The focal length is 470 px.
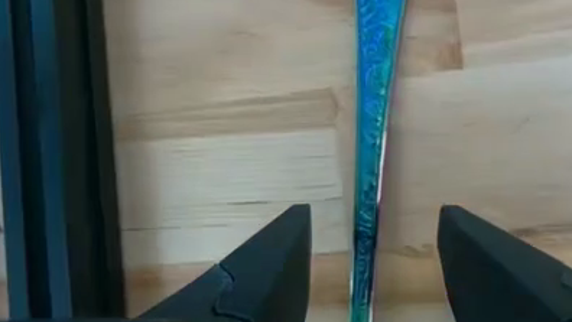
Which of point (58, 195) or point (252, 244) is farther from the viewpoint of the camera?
point (58, 195)

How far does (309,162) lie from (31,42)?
0.273 ft

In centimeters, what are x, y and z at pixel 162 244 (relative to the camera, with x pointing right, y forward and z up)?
(-3.5, 14.1, -2.4)

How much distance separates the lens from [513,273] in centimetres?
6.9

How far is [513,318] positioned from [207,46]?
106mm

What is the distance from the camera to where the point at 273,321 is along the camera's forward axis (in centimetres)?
7.1

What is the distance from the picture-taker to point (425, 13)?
118 mm

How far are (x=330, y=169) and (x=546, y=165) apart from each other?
5.5 cm

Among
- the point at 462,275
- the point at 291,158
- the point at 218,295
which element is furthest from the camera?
the point at 291,158

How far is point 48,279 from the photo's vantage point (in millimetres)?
130

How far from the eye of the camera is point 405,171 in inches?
4.71

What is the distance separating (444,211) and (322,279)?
0.041m

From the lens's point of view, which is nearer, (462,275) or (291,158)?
(462,275)

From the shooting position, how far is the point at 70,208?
0.131 m

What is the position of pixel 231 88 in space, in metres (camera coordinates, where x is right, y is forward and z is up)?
(-0.015, 0.134, 0.021)

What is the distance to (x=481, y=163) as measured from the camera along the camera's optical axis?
11.4 cm

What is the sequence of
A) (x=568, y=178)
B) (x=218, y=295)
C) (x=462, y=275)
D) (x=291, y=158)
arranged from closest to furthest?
(x=218, y=295) → (x=462, y=275) → (x=568, y=178) → (x=291, y=158)

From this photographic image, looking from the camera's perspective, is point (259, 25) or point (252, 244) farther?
point (259, 25)

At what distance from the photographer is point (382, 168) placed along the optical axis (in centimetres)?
12.0

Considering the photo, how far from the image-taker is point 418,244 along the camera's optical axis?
0.119m

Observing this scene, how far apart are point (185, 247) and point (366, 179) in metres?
0.056

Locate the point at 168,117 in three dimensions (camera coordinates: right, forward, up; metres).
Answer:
(-0.034, 0.140, 0.013)

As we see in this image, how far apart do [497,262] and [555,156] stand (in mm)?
50
